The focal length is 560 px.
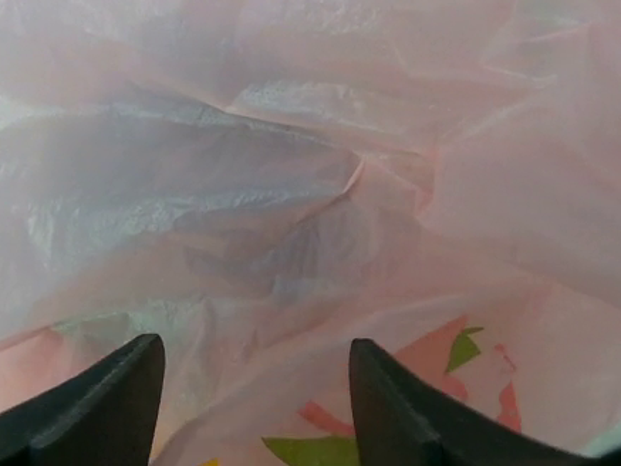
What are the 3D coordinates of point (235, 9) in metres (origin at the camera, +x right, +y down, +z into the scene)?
(-0.032, -0.093, 0.239)

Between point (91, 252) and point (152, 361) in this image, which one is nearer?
point (152, 361)

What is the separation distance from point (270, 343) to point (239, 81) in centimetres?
11.2

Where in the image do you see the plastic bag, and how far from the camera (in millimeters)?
(226, 176), 236 millimeters

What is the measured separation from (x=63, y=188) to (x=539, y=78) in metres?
0.198

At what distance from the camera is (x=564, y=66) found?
0.752ft

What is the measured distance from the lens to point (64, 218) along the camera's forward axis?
22.5cm

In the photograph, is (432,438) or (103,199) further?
(103,199)

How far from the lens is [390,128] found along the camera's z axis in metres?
0.240

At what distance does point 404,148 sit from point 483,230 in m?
0.048

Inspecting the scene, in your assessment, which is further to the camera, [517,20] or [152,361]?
[517,20]

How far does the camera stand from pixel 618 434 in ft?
0.780

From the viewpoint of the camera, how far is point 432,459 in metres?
0.071

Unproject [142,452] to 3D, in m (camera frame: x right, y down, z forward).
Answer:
(-0.039, 0.051, 0.123)

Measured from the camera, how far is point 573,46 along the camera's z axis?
23.0 cm

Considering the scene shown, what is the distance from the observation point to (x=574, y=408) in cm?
23.4

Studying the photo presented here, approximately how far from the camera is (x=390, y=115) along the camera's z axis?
0.241m

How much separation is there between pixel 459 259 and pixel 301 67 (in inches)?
4.09
